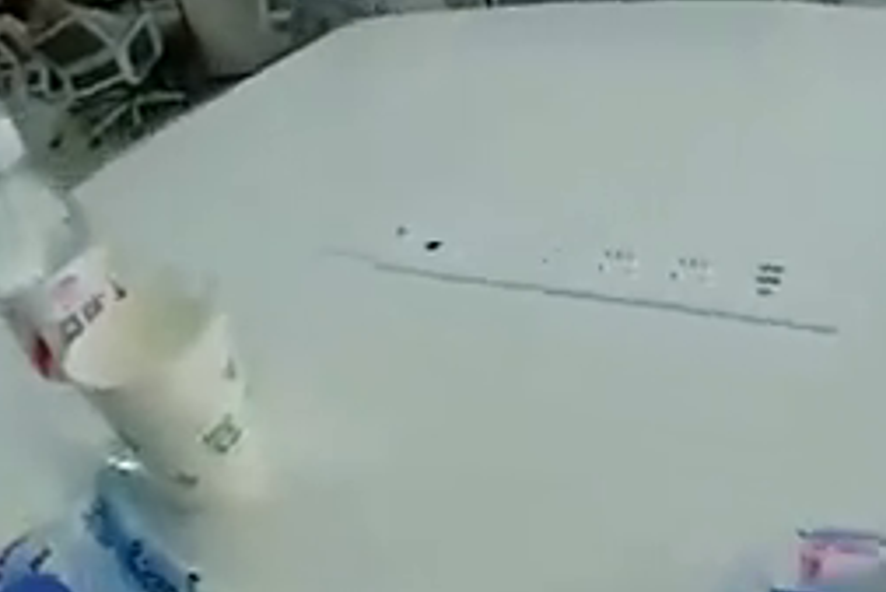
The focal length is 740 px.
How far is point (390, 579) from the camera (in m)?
0.269
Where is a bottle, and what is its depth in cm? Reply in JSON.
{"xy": [50, 278], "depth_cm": 30.0}
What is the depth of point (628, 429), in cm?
29.9
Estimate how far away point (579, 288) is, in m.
0.388
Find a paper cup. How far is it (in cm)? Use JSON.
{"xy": [190, 453], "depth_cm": 30.0}
